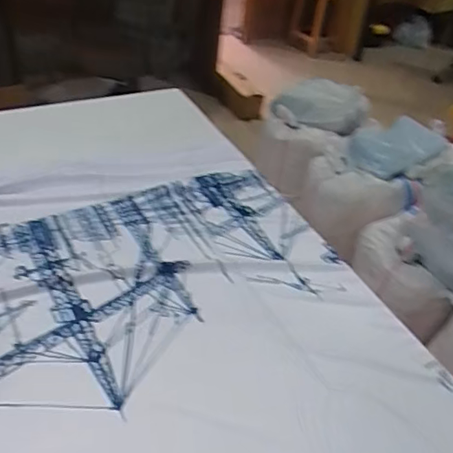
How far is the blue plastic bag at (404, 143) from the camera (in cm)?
152.9
